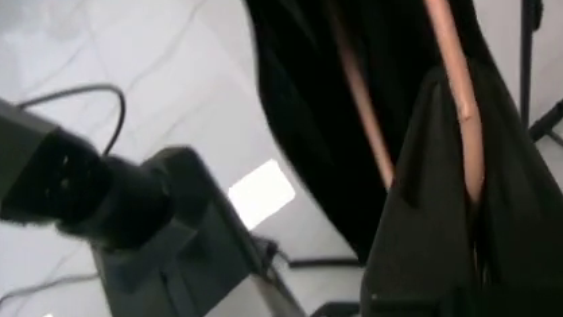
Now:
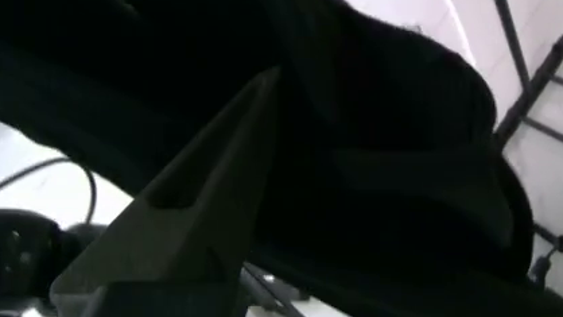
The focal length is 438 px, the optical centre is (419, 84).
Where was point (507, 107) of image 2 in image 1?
hidden
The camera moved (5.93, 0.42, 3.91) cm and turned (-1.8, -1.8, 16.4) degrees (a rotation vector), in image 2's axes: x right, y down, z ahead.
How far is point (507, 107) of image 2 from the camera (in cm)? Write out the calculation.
Match in image 1: hidden, so can't triangulate
Estimated depth ≈ 119.5 cm
